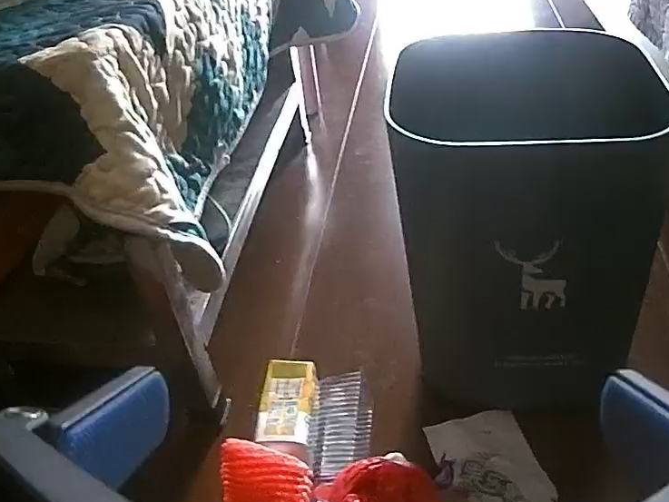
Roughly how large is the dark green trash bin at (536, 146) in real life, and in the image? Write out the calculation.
Actual size ≈ 34.2 cm
Edge pixels: (532, 31), (540, 405)
Apparent size = √((540 − 532)² + (405 − 31)²) = 374 px
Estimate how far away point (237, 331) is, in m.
0.73
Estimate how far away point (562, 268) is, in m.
0.49
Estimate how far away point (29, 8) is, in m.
0.55
